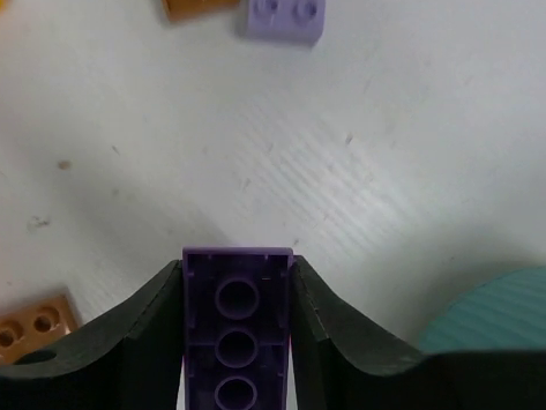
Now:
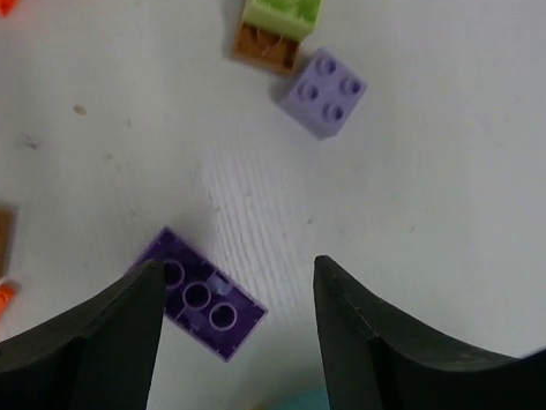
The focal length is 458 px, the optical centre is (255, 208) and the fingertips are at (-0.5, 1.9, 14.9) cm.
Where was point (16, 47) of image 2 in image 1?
out of view
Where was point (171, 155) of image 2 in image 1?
[171, 156]
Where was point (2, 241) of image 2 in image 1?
[70, 323]
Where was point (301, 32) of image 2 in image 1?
out of view
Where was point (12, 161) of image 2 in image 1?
[35, 247]
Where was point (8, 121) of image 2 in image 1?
[10, 213]
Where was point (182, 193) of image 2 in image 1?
[203, 186]
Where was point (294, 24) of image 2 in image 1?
out of view
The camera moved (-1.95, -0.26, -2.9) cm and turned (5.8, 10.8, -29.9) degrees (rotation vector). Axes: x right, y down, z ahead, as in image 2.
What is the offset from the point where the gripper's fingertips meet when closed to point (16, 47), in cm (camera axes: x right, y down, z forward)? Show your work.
Match in image 1: out of view, so can't triangulate
Depth by eye: about 20.2 cm
Right of the camera: about -10.7 cm
Down from the camera: about -7.2 cm
Offset = (right, down, depth) - fingertips = (-10.7, -7.2, 20.2) - (-0.5, 1.9, 14.9) = (-10.2, -9.1, 5.3) cm
Would the fingertips close on that exact spot? no
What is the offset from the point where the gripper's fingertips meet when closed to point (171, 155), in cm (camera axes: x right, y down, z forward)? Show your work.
Match in image 1: (171, 156)
Lens distortion: small
Corrected for the turn = (171, 156) rotated by (-5.8, -10.8, 29.9) degrees = (110, 141)
Shift in x = 110 - 171 = -61 px
Pixels from centre = 110 - 255 = -145 px
Depth = (focal length * move right - pixels from centre * move ahead) / shift = (458 * (-1.95) - (-145) * (-2.9)) / (-61) = (-893.1 - 420.5) / (-61) = -1313.6 / (-61) = 21.5 cm
Right of the camera = (x - centre x) * depth / focal length = (171 - 255) * 21.5 / 458 = -3.9 cm
Down from the camera = (y - centre y) * depth / focal length = (155 - 208) * 21.5 / 458 = -2.5 cm
Offset = (right, down, depth) - fingertips = (-3.9, -2.5, 21.5) - (-0.5, 1.9, 14.9) = (-3.4, -4.4, 6.6) cm
Would the fingertips close on that exact spot? no
